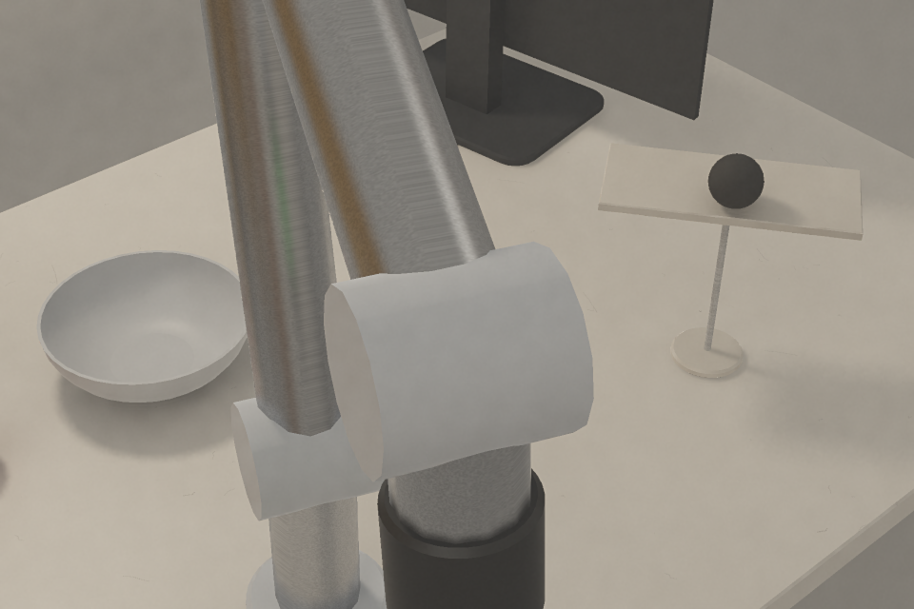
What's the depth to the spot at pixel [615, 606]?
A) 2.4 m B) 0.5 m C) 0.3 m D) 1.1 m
D

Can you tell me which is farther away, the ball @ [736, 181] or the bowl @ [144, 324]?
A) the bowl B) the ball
A

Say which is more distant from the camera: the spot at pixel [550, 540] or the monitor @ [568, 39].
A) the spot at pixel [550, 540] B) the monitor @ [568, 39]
B

